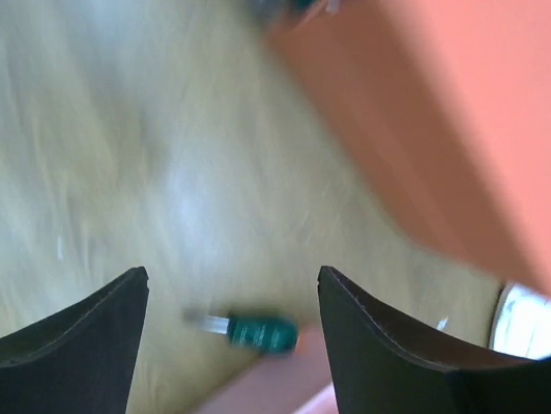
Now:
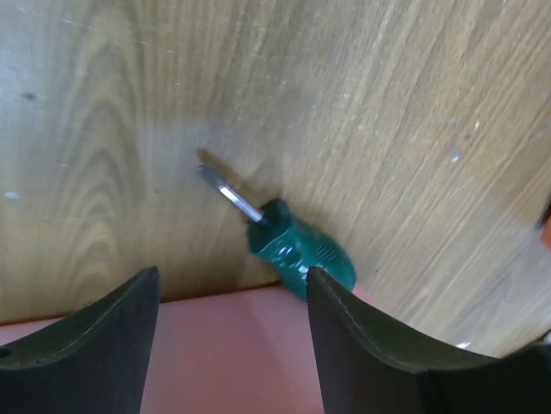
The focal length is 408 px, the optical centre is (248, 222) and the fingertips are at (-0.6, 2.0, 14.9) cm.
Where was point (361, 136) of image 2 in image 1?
[252, 259]
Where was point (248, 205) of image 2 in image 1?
[215, 320]
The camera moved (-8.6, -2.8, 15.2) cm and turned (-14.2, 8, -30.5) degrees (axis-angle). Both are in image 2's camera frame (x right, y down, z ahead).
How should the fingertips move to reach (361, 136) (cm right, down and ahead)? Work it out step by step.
Same point in image 1: (252, 259)
Lens distortion: small
Corrected for the turn = (252, 259) rotated by (14.2, -8, 30.5) degrees = (204, 143)
Disparity in x = 204 - 361 = -157 px
Pixels from centre = 204 - 248 = -44 px
Depth = (focal length · move right - pixels from centre · move ahead) / disparity = (408 · (-8.6) - (-44) · 15.2) / (-157) = (-3508.8 - (-668.8)) / (-157) = -2840 / (-157) = 18.1 cm
Right of the camera = (x - centre x) · depth / focal length = (361 - 248) · 18.1 / 408 = 5.0 cm
Down from the camera = (y - centre y) · depth / focal length = (136 - 222) · 18.1 / 408 = -3.8 cm
From the fingertips = (right, down, depth) - fingertips = (5.0, -3.8, 18.1) - (-0.6, 2.0, 14.9) = (5.6, -5.8, 3.2) cm
Would the fingertips close on that exact spot? no
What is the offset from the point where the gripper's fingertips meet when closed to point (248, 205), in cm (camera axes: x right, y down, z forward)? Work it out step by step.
Same point in image 1: (215, 320)
Lens distortion: small
Corrected for the turn = (215, 320) rotated by (14.2, -8, 30.5) degrees = (141, 178)
Disparity in x = 141 - 248 = -107 px
Pixels from centre = 141 - 248 = -107 px
Depth = (focal length · move right - pixels from centre · move ahead) / disparity = (408 · (-8.6) - (-107) · 15.2) / (-107) = (-3508.8 - (-1626.4)) / (-107) = -1882.4 / (-107) = 17.6 cm
Right of the camera = (x - centre x) · depth / focal length = (248 - 248) · 17.6 / 408 = 0.0 cm
Down from the camera = (y - centre y) · depth / focal length = (205 - 222) · 17.6 / 408 = -0.7 cm
From the fingertips = (right, down, depth) - fingertips = (0.0, -0.7, 17.6) - (-0.6, 2.0, 14.9) = (0.6, -2.7, 2.7) cm
Would the fingertips close on that exact spot? no
